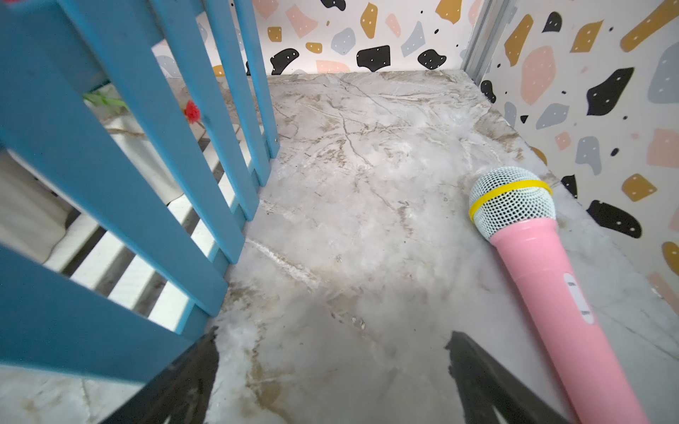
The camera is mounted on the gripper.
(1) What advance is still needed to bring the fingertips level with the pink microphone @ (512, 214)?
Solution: 7.8cm
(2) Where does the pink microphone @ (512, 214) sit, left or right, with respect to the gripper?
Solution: Right
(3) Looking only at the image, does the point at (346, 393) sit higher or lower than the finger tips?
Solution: Lower
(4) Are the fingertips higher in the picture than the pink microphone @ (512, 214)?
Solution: No
